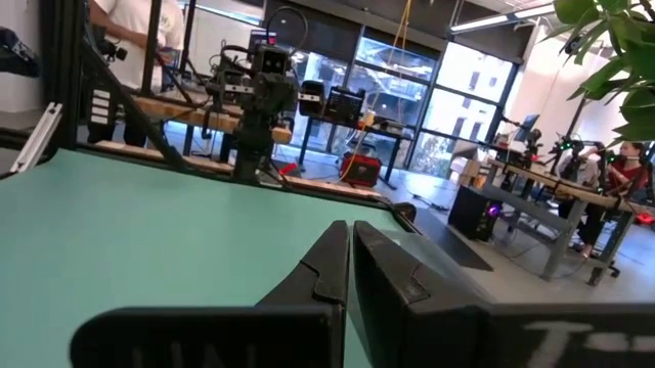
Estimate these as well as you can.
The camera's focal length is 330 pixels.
Input: camera to the spot at column 582, row 289 distance pls
Answer in m.
Output: 2.82
Input: camera to the spot at column 346, row 150 distance pls
Answer in m.
Output: 4.45
Input: camera to the spot at column 187, row 295 distance pls
Answer in m.
Output: 0.36
Input: camera to the spot at column 456, row 159 distance pls
Answer in m.
Output: 5.11
Input: camera to the spot at column 384, row 52 distance pls
Answer in m.
Output: 4.65
Input: camera to the spot at column 501, row 49 distance pls
Answer in m.
Output: 4.78
Input: is the spot at column 567, row 152 further away than 5.4 m from cam
Output: no
